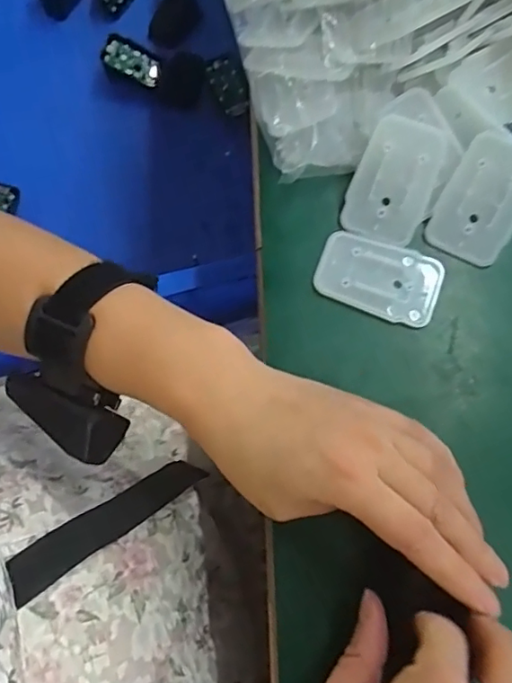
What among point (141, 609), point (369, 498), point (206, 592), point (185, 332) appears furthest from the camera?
point (206, 592)

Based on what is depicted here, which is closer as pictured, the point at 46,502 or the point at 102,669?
the point at 102,669

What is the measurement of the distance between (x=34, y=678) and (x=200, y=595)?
0.123 meters

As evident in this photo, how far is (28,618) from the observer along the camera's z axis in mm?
264

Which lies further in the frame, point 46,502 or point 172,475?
point 172,475

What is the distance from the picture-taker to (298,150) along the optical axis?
314mm

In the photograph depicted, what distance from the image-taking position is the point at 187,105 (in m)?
0.622

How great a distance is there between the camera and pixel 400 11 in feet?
0.991

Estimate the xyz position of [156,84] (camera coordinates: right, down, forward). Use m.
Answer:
(-0.113, -0.293, 0.621)

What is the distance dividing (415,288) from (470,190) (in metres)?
0.063

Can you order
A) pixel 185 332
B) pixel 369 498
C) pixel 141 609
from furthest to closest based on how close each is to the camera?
pixel 141 609, pixel 185 332, pixel 369 498

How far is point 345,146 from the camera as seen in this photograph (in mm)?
320

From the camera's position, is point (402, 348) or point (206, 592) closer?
point (402, 348)

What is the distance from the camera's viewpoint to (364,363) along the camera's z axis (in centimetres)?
30.7

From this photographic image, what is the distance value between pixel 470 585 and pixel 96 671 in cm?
18.3

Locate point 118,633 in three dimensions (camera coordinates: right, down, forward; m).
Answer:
(-0.072, 0.151, 0.283)

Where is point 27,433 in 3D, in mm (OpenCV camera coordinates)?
(-154, 62, 368)

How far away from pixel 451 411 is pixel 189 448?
0.696 ft

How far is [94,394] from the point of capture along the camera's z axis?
290 millimetres

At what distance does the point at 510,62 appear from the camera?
12.34 inches

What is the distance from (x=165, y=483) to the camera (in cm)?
36.3

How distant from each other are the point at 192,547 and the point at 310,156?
0.257 meters

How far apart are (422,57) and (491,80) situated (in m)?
0.043
